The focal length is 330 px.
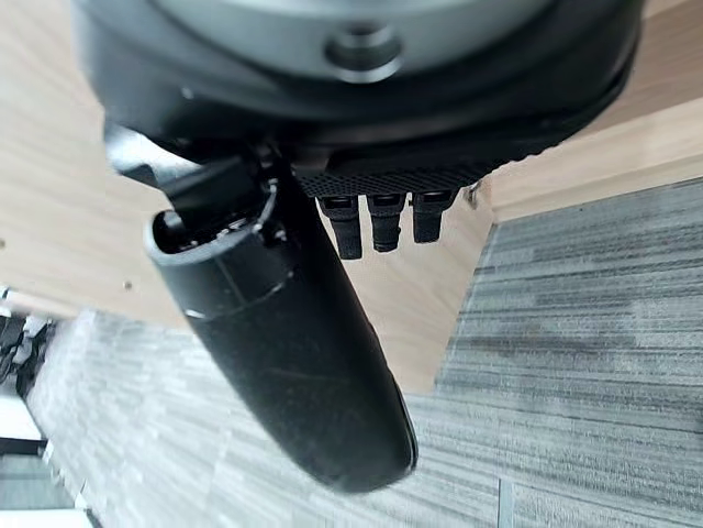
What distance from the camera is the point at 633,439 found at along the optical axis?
1.628ft

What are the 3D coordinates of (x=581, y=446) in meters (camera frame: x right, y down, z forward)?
(0.377, 0.273, 0.536)

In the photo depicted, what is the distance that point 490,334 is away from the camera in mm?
695

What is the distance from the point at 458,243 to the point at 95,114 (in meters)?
0.571

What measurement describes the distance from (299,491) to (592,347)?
2.493ft

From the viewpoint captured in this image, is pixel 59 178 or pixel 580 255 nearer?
pixel 59 178

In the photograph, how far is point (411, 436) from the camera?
0.098 metres

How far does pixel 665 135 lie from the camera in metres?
0.556

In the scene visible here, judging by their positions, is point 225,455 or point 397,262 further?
point 225,455

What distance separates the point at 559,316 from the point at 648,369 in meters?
0.147

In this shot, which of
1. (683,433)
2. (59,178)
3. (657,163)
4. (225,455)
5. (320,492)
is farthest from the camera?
(225,455)

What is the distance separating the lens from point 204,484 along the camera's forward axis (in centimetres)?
116.7

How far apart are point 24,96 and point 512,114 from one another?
1.210 ft

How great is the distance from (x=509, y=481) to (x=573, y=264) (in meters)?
0.411

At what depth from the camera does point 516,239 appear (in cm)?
73.4

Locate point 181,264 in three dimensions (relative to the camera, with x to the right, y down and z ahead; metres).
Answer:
(-0.027, -0.002, 0.056)

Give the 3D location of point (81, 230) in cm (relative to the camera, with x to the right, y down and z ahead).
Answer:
(-23.3, -4.0, 30.0)

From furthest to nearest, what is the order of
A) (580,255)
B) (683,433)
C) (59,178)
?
(580,255), (683,433), (59,178)

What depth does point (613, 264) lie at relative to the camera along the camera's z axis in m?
0.597

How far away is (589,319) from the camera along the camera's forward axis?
591 mm

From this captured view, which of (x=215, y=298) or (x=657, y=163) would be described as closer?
(x=215, y=298)

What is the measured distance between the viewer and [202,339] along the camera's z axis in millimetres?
66

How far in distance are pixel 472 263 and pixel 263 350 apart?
69.1cm
